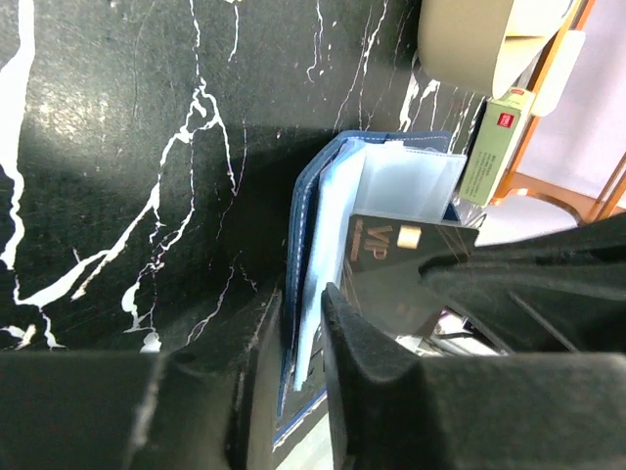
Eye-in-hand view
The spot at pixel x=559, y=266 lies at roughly 6 inches from the camera.
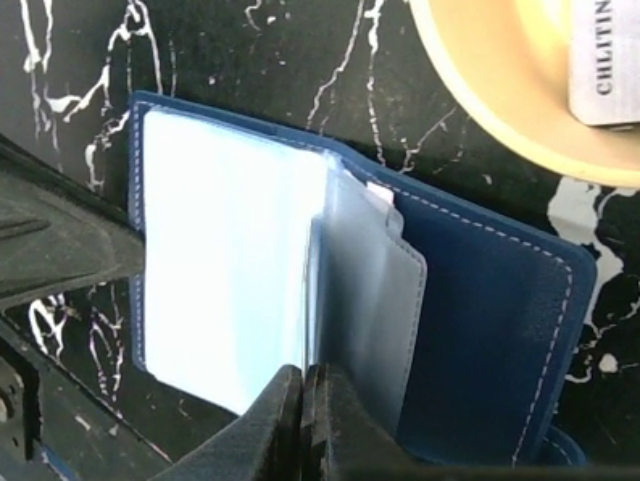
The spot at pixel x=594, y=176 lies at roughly 4 inches from the camera.
